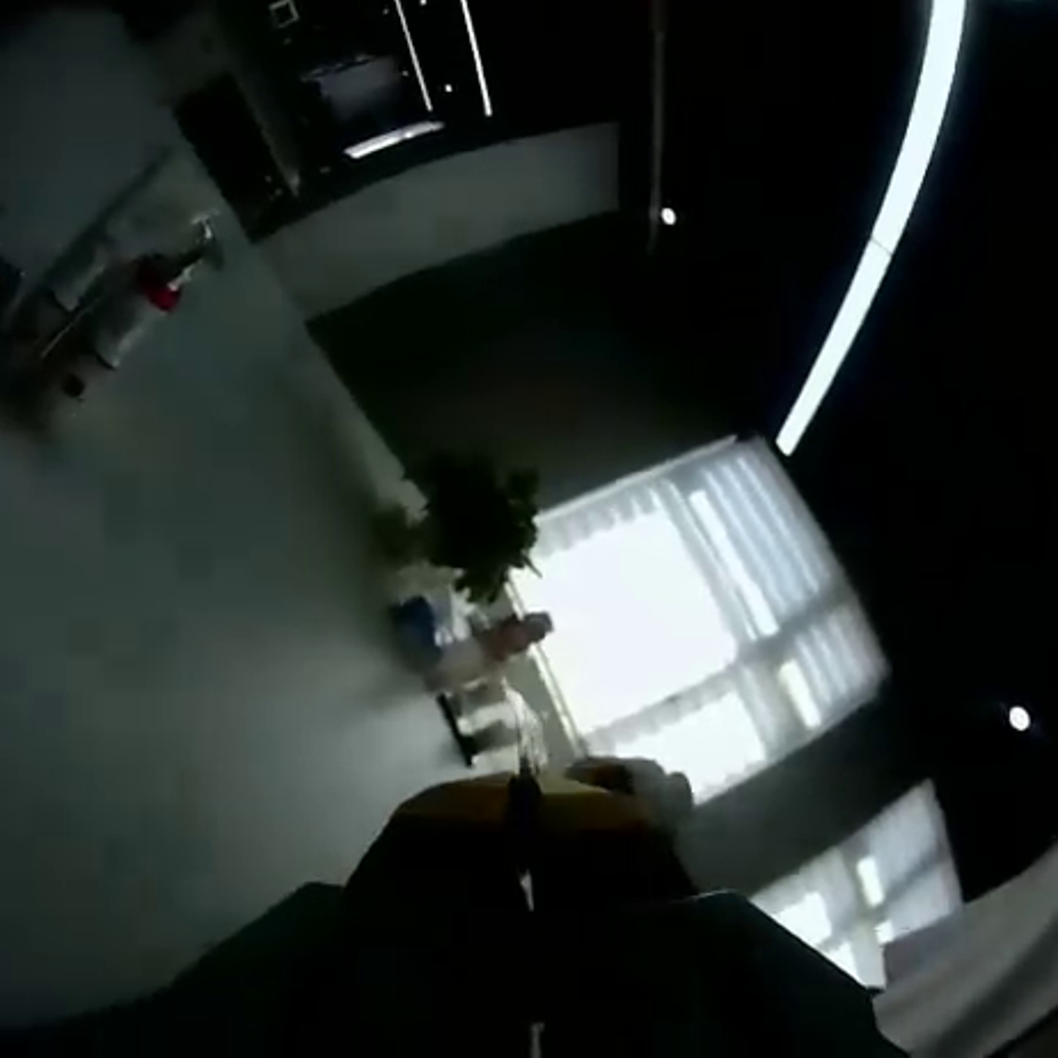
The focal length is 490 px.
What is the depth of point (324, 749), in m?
0.437
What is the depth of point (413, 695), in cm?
78.8
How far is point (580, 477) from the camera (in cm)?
262.2
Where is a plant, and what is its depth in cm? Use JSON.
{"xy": [477, 525], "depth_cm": 108.9}
